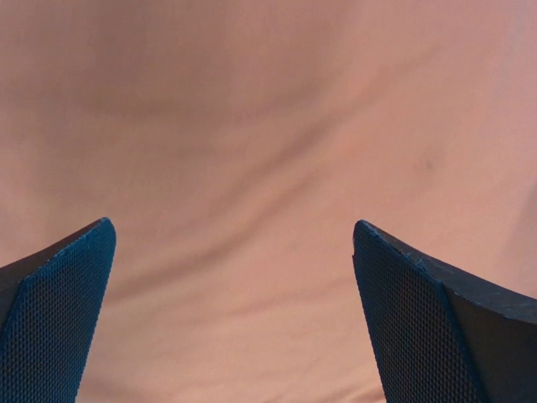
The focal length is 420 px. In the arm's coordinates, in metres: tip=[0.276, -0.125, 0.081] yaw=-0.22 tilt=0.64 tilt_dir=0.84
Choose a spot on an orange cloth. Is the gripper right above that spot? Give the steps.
Orange cloth: at (252, 107)
Spot straight below the gripper: (184, 171)
Offset right in the picture ≈ 0.037 m
Offset up in the picture ≈ 0.031 m
Picture right, in the arm's axes = (cos(yaw), sin(yaw)) = (cos(-0.22), sin(-0.22)) = (0.976, -0.218)
Picture up, in the arm's axes = (-sin(yaw), cos(yaw)) = (0.218, 0.976)
Move = offset right × picture right + offset up × picture up = 0.037 × (0.976, -0.218) + 0.031 × (0.218, 0.976) = (0.043, 0.022) m
New position = tip + move = (0.276, -0.125) + (0.043, 0.022) = (0.319, -0.103) m
Length of the move = √(0.043² + 0.022²) = 0.048 m
Lined up (within 0.02 m)? 0.048 ≥ 0.02, so no
